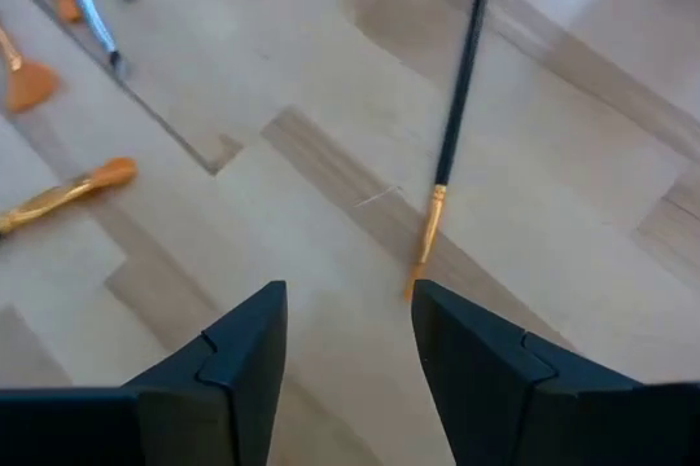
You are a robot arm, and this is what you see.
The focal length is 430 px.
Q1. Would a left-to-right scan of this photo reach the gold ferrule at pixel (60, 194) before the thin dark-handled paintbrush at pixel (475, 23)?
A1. yes

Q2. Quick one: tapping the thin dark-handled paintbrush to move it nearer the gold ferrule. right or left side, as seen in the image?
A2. right

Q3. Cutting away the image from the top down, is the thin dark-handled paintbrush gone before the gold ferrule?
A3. yes

